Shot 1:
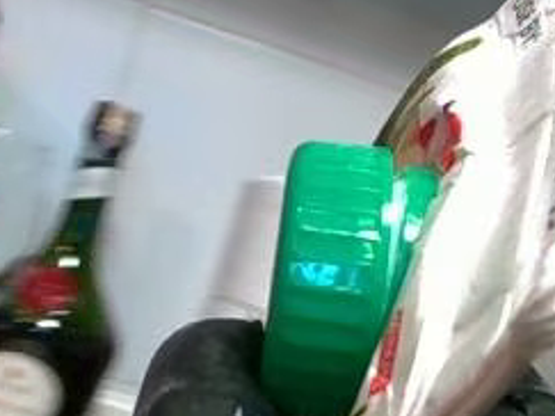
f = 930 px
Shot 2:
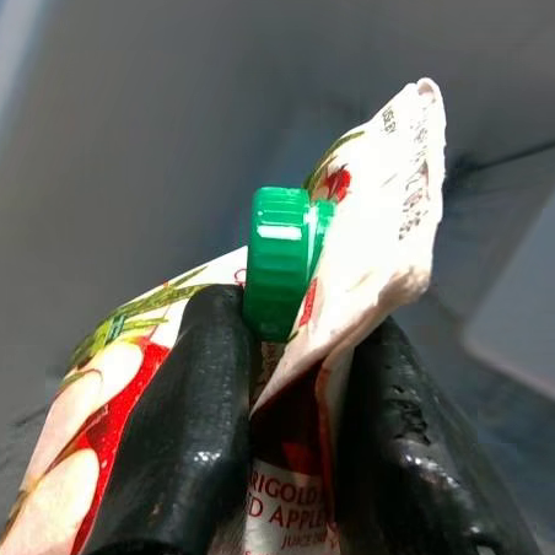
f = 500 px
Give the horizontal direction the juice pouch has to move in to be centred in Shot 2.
right
